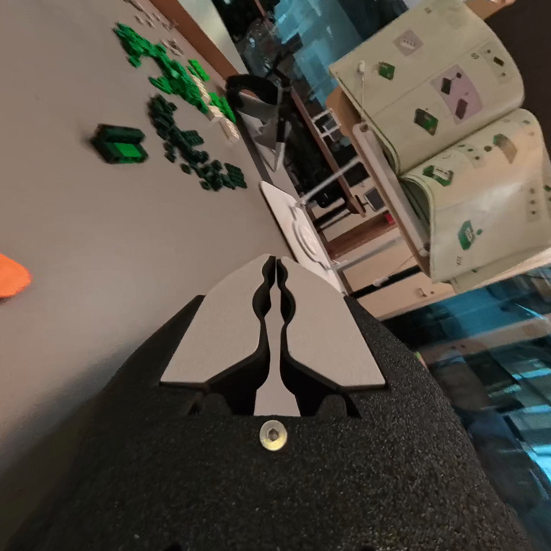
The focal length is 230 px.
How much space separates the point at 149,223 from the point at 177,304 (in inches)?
2.35

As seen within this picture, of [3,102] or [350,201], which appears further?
[350,201]

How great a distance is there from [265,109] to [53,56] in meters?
0.360

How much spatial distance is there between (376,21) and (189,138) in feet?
16.539

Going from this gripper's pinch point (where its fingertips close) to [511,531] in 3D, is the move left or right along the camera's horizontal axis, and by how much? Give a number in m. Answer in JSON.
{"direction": "right", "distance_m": 0.042}

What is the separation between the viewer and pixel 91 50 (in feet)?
0.615

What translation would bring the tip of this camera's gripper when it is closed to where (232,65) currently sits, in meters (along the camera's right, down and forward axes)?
(-0.088, -0.423, 0.332)

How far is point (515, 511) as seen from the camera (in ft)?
7.317

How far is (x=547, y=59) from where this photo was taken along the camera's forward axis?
295 mm

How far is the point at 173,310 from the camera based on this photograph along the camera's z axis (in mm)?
142

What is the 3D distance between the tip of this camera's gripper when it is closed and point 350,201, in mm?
1615

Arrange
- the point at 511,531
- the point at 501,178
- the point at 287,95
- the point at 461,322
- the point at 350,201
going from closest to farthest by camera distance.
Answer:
1. the point at 511,531
2. the point at 501,178
3. the point at 287,95
4. the point at 350,201
5. the point at 461,322

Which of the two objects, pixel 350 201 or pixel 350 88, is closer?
pixel 350 88

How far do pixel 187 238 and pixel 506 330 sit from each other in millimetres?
4108

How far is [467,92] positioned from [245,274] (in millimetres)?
395

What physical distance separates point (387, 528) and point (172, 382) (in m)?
0.055

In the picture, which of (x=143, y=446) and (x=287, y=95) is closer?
(x=143, y=446)

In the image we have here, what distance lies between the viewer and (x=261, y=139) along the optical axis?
45.6cm

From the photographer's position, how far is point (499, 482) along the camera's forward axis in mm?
2337

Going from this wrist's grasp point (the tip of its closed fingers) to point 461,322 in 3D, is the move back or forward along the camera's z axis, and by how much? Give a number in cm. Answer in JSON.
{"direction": "forward", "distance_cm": 299.4}

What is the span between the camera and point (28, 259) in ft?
0.319

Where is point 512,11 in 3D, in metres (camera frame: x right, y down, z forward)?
(0.303, -0.338, 0.296)

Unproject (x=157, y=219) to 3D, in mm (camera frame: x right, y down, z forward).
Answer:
(-84, -40, 165)

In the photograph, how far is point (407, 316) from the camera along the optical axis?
3.428 m

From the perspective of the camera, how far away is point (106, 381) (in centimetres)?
10.0

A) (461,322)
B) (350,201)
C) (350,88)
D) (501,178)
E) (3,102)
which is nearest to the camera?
(3,102)

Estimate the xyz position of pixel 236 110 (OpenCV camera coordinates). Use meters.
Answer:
(-0.077, -0.327, 0.458)
